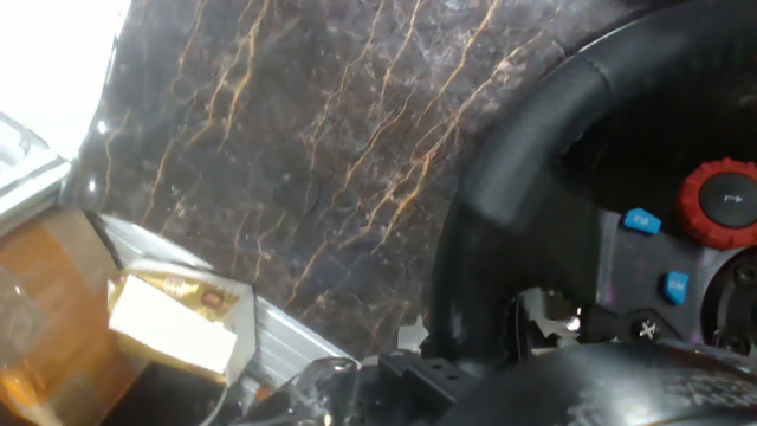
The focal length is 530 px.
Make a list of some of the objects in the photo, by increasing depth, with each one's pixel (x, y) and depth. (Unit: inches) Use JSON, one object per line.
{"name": "gold white packet", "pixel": [186, 318], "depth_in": 17.9}
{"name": "brown cardboard box", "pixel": [62, 363], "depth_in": 18.1}

